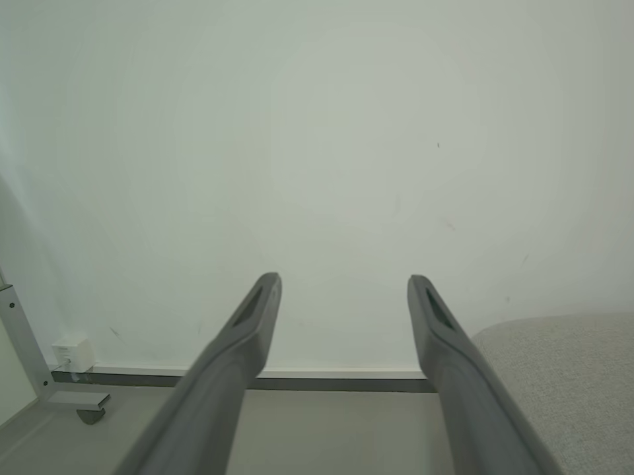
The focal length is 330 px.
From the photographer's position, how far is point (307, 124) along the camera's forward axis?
0.673 m

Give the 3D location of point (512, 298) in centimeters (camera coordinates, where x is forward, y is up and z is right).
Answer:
(66.7, -13.3, 43.0)

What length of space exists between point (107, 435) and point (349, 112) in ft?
3.089

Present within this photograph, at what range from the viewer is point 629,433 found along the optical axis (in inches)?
9.19

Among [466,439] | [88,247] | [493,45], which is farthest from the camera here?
[88,247]

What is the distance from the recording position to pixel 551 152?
0.580 metres

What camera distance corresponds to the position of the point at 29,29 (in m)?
0.749

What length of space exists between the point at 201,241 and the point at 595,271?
87.6 centimetres

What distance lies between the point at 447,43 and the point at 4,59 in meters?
0.961

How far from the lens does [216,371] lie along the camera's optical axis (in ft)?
0.239

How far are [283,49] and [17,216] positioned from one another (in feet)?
2.685

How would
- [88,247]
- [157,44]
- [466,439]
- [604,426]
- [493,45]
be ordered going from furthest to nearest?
[88,247]
[157,44]
[493,45]
[604,426]
[466,439]

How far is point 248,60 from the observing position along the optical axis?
26.25 inches

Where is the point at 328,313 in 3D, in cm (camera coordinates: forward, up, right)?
(77.4, -18.4, 2.6)

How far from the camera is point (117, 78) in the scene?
73.6 centimetres

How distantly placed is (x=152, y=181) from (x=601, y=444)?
2.881ft

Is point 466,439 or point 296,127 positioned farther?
point 296,127

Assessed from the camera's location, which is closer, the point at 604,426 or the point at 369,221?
the point at 604,426

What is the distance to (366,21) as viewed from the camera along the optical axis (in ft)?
1.975

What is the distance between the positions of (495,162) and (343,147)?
30.0 cm

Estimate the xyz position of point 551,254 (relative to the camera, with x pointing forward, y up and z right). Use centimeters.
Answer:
(62.6, -3.4, 48.5)

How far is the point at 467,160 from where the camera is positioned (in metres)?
0.620
